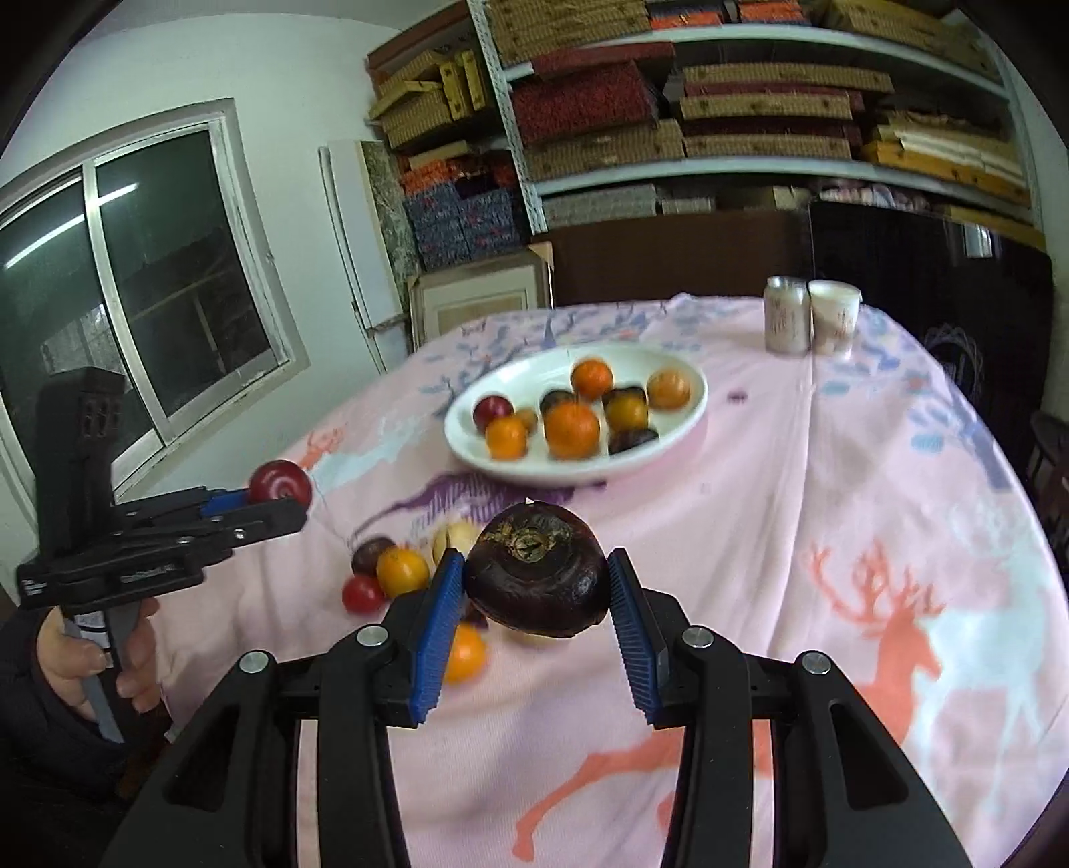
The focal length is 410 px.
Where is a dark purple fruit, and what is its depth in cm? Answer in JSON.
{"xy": [536, 571], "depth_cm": 11.2}
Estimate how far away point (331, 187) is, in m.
1.196
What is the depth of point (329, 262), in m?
1.300
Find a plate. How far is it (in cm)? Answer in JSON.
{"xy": [528, 378], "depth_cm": 48.4}
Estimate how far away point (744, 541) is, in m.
0.239
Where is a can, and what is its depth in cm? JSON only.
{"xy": [788, 320], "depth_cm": 41.8}
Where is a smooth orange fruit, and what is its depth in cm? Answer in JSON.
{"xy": [573, 429], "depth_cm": 33.0}
